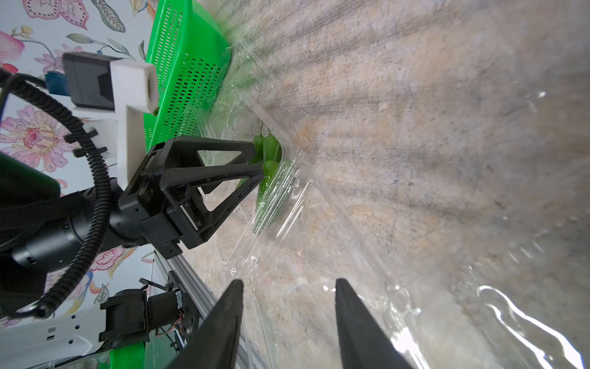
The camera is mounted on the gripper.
**Question:** Where does the green basket at column 189, row 54 sit, left or right, with respect to the gripper? Reply in plain English.
**Answer:** Relative to my fingers, the green basket at column 189, row 54 is on my left.

**Question:** how far ahead along the gripper direction is the green basket at column 189, row 54
Reply in plain English.
**Answer:** Looking down the gripper's axis, the fingertips are behind the green basket at column 189, row 54 by 32.0 centimeters.

